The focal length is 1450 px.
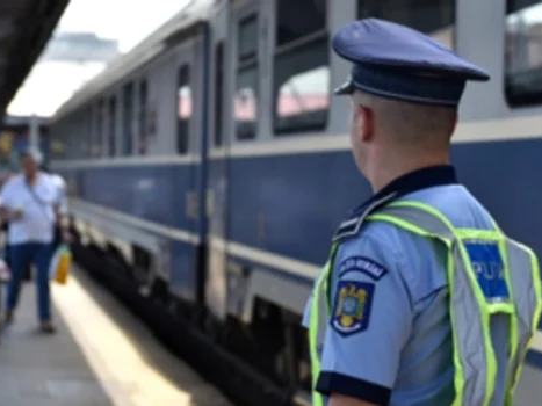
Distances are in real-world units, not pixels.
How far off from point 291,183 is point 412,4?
6.97 feet

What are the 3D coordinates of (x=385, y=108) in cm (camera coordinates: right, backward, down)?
(20, -255, -17)

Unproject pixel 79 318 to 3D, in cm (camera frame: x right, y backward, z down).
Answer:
(-199, -1501, 120)

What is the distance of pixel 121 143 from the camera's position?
17.0 meters

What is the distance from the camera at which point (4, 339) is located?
1232cm

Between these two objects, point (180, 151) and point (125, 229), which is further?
point (125, 229)

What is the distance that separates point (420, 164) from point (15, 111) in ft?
153

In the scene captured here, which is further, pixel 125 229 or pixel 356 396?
pixel 125 229

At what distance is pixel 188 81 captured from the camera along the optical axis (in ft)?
39.6

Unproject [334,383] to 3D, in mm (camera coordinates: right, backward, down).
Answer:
(107, -2441, 304)

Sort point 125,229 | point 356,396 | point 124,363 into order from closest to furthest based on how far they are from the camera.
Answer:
point 356,396 < point 124,363 < point 125,229

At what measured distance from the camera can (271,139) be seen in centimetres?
864

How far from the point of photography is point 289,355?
8932 millimetres

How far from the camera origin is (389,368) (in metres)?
2.42

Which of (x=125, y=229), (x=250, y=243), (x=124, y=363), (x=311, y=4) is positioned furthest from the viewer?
(x=125, y=229)

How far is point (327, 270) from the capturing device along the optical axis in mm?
2593

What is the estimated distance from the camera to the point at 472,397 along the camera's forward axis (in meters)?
2.50

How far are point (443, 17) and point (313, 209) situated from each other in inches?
79.3

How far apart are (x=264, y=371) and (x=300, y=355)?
7.99 ft

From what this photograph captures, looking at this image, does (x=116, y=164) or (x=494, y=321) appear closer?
(x=494, y=321)

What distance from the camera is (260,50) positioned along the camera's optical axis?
8852 millimetres

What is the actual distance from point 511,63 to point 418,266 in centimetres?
266

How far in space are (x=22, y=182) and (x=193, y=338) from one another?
2.32 m
